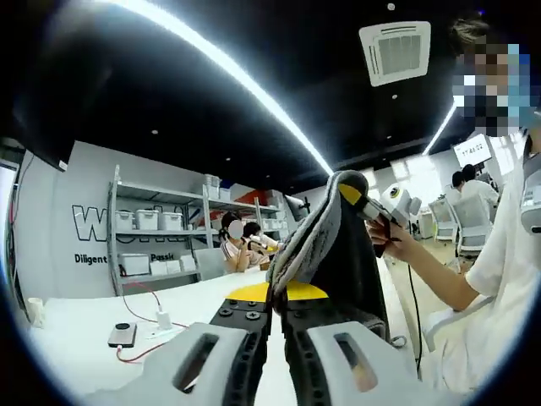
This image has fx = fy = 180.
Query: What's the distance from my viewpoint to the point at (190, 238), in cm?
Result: approx. 288.4 centimeters
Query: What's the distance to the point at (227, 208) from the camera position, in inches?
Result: approx. 141.4 inches
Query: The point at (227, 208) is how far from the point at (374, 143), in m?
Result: approx. 3.748 meters
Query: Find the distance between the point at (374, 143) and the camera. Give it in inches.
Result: approx. 144.8 inches
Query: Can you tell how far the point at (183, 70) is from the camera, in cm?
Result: approx. 134.5 centimeters
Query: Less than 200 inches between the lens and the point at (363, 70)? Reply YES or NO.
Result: YES
